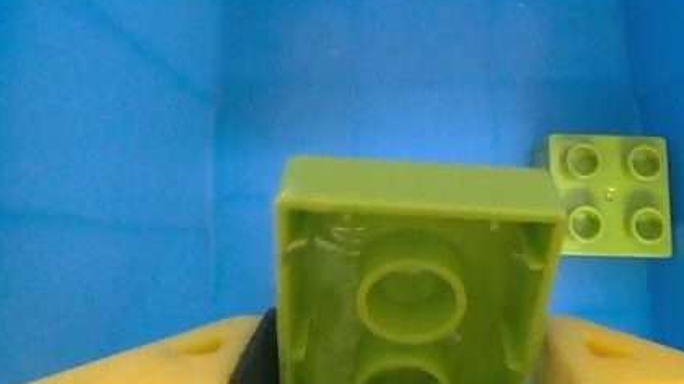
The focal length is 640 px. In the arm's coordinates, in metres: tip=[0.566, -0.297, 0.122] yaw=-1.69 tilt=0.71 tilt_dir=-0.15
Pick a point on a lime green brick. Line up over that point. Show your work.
Lime green brick: pixel (411, 322)
Where the gripper would land: (402, 351)
Offset right in the image ≈ 0.000 m
Offset up in the image ≈ 0.005 m
Image right, in the arm's axes = (cos(yaw), sin(yaw)) = (cos(-1.69), sin(-1.69)) = (-0.119, -0.993)
Image up, in the arm's axes = (-sin(yaw), cos(yaw)) = (0.993, -0.119)
Move = offset right × image right + offset up × image up = 0.000 × (-0.119, -0.993) + 0.005 × (0.993, -0.119) = (0.005, -0.001) m
Target = tip + move = (0.566, -0.297) + (0.005, -0.001) = (0.571, -0.298) m
Distance to move = √(0.005² + (-0.001)²) = 0.005 m
Lined up already (within 0.02 m)? 0.005 < 0.02, so yes
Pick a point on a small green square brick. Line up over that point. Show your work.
Small green square brick: pixel (611, 196)
Where the gripper would land: (402, 351)
Offset right in the image ≈ 0.056 m
Offset up in the image ≈ 0.032 m
Image right, in the arm's axes = (cos(yaw), sin(yaw)) = (cos(-1.69), sin(-1.69)) = (-0.119, -0.993)
Image up, in the arm's axes = (-sin(yaw), cos(yaw)) = (0.993, -0.119)
Move = offset right × image right + offset up × image up = 0.056 × (-0.119, -0.993) + 0.032 × (0.993, -0.119) = (0.025, -0.059) m
Target = tip + move = (0.566, -0.297) + (0.025, -0.059) = (0.591, -0.356) m
Distance to move = √(0.025² + (-0.059)²) = 0.064 m
Lined up already (within 0.02 m)? 0.064 ≥ 0.02, so no
